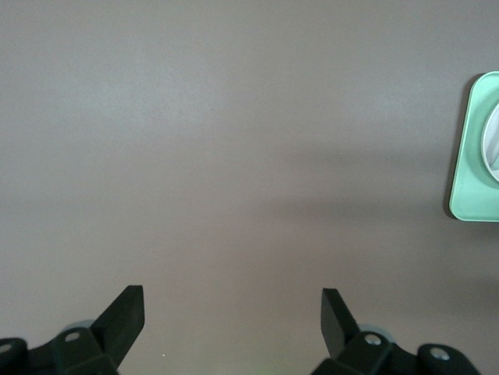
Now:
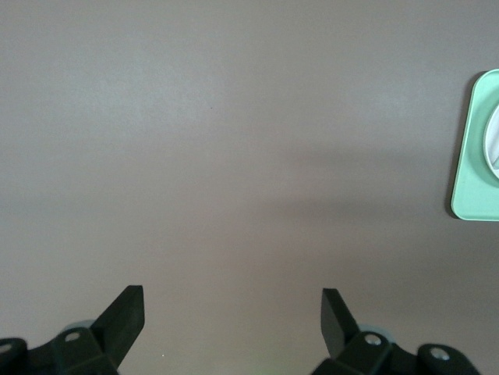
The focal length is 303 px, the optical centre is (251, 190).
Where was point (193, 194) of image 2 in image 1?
[194, 195]
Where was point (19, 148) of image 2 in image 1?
[21, 149]
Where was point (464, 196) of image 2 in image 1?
[462, 197]
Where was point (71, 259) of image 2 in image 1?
[72, 260]
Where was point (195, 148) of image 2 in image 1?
[195, 149]
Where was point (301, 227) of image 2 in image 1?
[301, 228]
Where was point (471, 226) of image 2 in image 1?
[469, 227]
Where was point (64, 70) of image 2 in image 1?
[66, 72]
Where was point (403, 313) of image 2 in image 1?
[402, 313]
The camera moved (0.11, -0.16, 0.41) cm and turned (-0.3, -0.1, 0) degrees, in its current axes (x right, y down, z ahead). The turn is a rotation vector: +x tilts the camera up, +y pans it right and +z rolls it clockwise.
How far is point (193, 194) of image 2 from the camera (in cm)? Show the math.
Match in image 1: (194, 195)
Lens distortion: small
Without the rotation = (194, 195) rotated by (0.3, 0.1, 0) degrees = (195, 193)
Shift in x = 195 - 193 = 2 px, too small to triangulate
Depth by eye ≈ 54.9 cm
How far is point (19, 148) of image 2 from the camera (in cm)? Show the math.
Match in image 1: (21, 149)
Lens distortion: small
Without the rotation = (21, 149) rotated by (0.3, 0.1, 0) degrees = (22, 147)
Shift in x = 22 - 19 = 3 px, too small to triangulate
Depth by eye ≈ 52.7 cm
